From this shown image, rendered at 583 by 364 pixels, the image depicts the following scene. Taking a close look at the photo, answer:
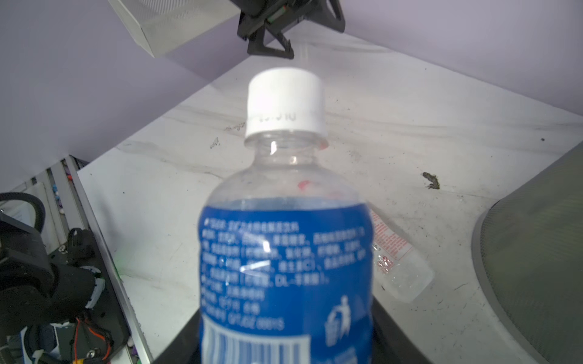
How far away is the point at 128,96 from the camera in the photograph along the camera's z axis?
0.463 metres

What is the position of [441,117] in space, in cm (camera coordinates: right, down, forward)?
(29.3, -10.7, 38.8)

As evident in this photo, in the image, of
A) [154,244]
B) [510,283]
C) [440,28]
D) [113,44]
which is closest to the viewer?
[510,283]

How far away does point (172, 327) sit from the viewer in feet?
0.867

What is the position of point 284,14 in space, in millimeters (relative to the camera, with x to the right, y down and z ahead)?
(-3, -187, 250)

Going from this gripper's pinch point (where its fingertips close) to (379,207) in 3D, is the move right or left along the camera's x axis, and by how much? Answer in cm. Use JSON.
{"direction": "right", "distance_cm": 14.0}

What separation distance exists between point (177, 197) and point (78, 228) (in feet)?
0.486

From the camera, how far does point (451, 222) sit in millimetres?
291

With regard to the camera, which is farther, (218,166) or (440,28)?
(440,28)

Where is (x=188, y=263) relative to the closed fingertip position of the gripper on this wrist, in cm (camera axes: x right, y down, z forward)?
(-14.9, 6.8, 20.9)

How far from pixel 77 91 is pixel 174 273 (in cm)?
39.8

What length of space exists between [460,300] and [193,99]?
1.968 ft

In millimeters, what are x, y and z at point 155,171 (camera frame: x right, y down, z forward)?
(-259, -11, 400)

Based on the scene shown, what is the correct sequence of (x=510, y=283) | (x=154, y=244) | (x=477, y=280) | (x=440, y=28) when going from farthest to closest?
1. (x=440, y=28)
2. (x=154, y=244)
3. (x=477, y=280)
4. (x=510, y=283)

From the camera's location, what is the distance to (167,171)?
1.301ft

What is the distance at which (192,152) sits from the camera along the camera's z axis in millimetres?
415

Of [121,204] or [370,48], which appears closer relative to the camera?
[121,204]

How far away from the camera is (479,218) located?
0.284 meters

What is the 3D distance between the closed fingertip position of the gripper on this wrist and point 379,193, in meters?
0.273

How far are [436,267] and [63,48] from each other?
68.1 cm

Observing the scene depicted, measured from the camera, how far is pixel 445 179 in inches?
12.77

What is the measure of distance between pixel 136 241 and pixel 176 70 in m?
0.376

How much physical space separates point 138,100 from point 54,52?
13.9 centimetres

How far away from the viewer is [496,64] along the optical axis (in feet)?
1.389

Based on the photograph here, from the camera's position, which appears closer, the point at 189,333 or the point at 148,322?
the point at 189,333

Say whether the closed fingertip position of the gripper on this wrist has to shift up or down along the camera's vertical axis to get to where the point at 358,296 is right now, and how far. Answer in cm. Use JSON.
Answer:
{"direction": "up", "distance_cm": 1.9}

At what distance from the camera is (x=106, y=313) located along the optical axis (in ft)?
0.904
